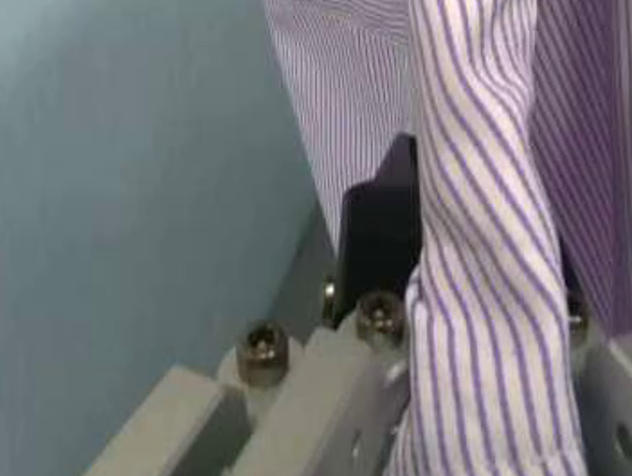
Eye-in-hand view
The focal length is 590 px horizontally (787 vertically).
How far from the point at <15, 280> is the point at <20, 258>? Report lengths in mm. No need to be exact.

12

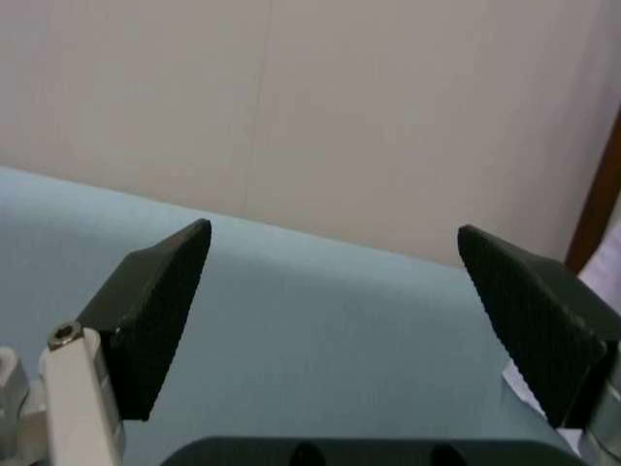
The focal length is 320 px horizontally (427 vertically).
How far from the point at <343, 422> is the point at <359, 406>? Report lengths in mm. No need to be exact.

41

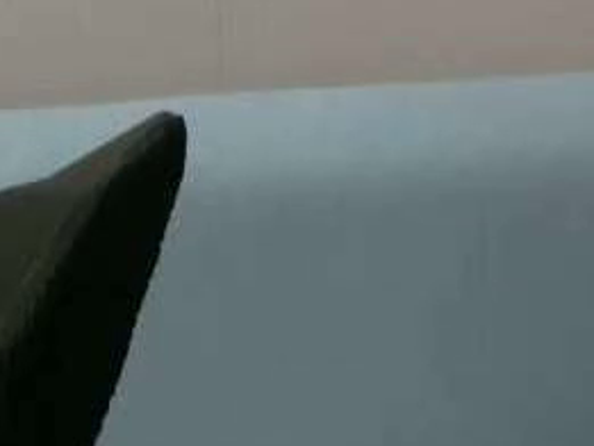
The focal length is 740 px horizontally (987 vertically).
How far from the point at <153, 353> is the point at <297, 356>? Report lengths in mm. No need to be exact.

103

